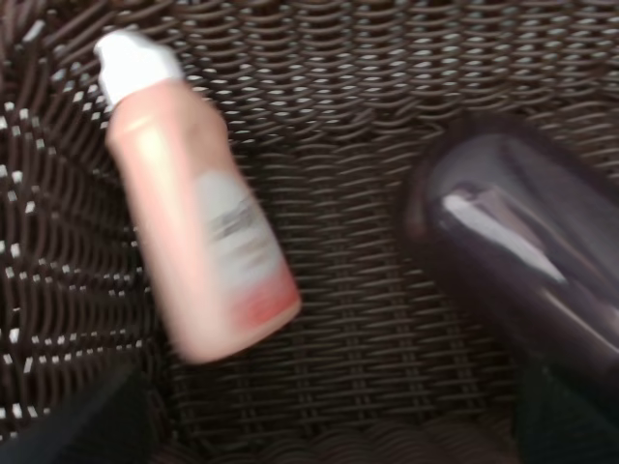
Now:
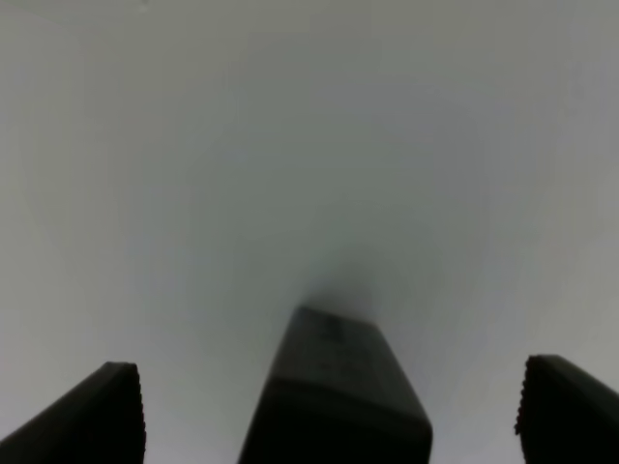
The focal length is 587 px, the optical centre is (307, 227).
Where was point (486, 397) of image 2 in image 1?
out of view
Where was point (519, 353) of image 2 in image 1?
out of view
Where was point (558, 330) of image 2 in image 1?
out of view
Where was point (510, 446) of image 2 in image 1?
out of view
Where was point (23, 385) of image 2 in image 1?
out of view
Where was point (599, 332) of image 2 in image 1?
out of view
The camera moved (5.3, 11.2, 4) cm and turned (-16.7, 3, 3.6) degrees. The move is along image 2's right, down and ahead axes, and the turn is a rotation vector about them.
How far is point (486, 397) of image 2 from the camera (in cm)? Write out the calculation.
Same point in image 1: out of view, so can't triangulate
Depth ≈ 20.3 cm
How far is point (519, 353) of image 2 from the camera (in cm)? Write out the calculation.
Same point in image 1: out of view, so can't triangulate
Depth ≈ 20.4 cm
